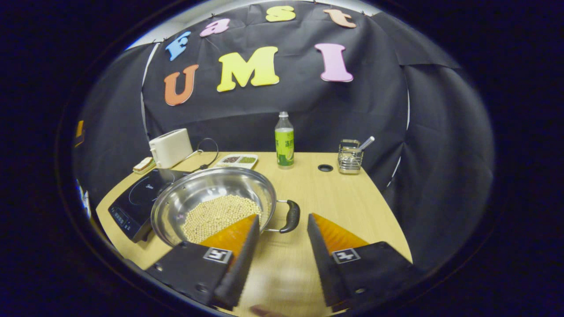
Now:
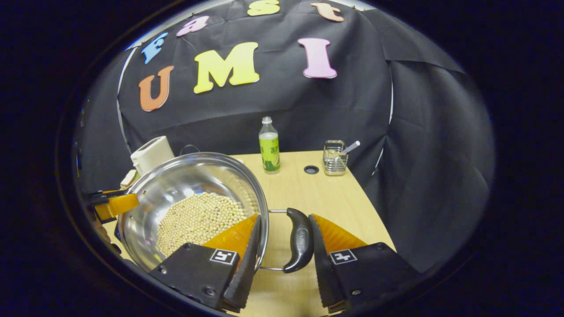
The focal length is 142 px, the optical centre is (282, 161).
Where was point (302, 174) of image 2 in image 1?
[316, 171]
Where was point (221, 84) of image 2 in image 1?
[243, 85]
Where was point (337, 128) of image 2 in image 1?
[355, 132]
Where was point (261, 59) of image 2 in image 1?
[281, 62]
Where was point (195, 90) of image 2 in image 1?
[218, 89]
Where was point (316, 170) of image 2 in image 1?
[330, 168]
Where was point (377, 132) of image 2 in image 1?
[395, 138]
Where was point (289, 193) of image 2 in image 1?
[301, 189]
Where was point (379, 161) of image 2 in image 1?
[396, 170]
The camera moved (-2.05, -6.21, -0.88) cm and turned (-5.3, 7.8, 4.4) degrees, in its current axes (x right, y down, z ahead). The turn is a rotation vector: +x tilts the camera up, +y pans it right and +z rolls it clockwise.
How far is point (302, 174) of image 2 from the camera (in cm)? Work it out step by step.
In image 1: (316, 171)
Lens distortion: small
Without the rotation = (316, 171) rotated by (5.3, -7.8, -4.4) degrees = (296, 156)
Parallax in y = 156 - 174 = -18 px
Pixels from centre = 156 - 161 = -5 px
Depth = (focal length * move down - pixels from centre * move ahead) / parallax = (142 * (-6.21) - (-5) * (-0.88)) / (-18) = (-881.82 - 4.4) / (-18) = -886.22 / (-18) = 49.2 cm
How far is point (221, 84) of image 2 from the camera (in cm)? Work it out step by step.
In image 1: (243, 85)
Lens distortion: too large to triangulate
Depth: about 57.3 cm
